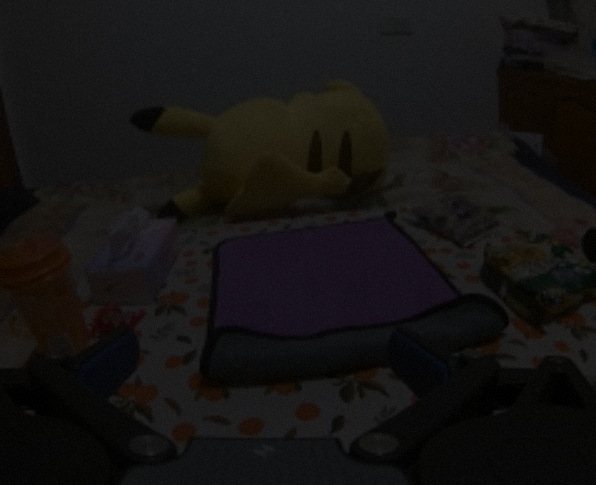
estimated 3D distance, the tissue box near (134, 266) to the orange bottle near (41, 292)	148 millimetres.
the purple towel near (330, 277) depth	493 millimetres.
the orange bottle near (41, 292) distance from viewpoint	300 millimetres.
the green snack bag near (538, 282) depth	375 millimetres.
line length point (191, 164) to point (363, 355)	1609 millimetres.
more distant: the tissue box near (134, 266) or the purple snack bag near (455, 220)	The purple snack bag.
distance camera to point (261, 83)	1657 millimetres.
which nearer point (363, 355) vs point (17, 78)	Point (363, 355).
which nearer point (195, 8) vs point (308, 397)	Point (308, 397).
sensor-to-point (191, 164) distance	1772 millimetres.
